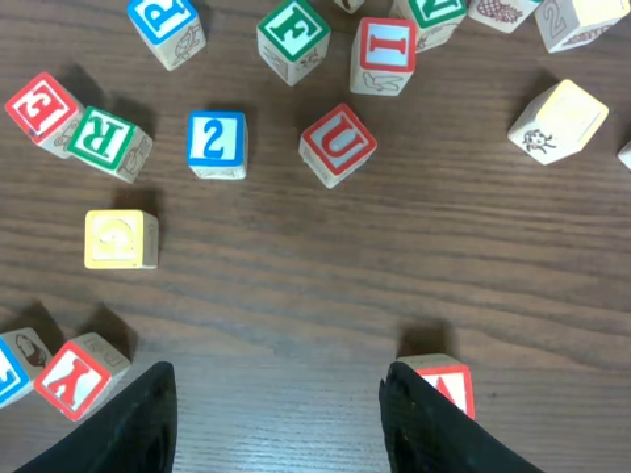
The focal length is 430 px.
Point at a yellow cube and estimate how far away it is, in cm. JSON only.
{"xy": [121, 230], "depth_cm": 22.1}
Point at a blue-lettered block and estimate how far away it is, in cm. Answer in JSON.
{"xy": [217, 130], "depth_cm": 22.5}
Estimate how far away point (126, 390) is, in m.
0.078
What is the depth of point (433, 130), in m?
0.256
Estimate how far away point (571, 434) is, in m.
0.241
